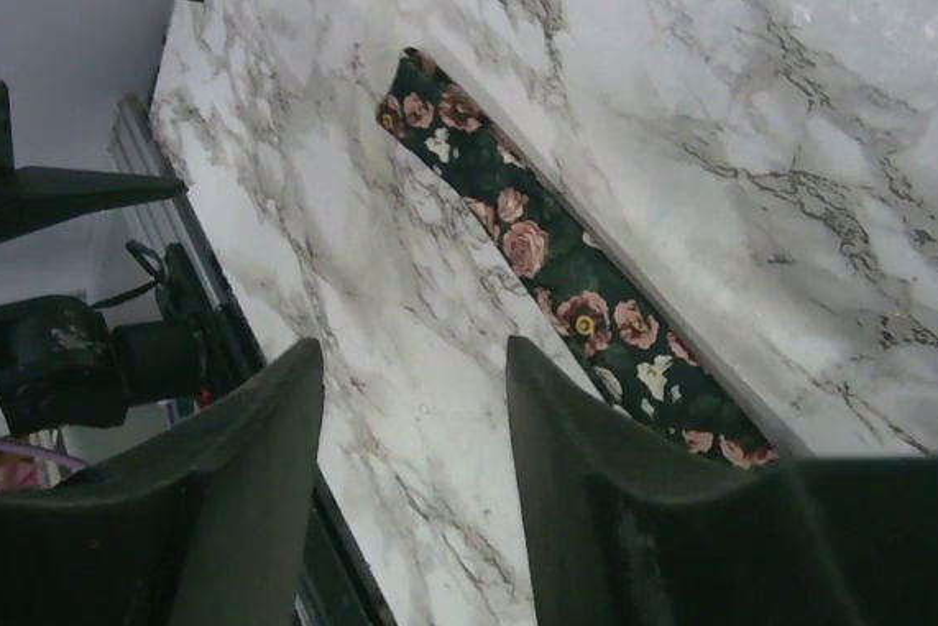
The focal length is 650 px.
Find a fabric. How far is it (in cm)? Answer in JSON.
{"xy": [639, 363], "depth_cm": 22.0}
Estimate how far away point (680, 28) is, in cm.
21.2
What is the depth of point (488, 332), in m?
0.29
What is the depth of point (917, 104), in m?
0.17
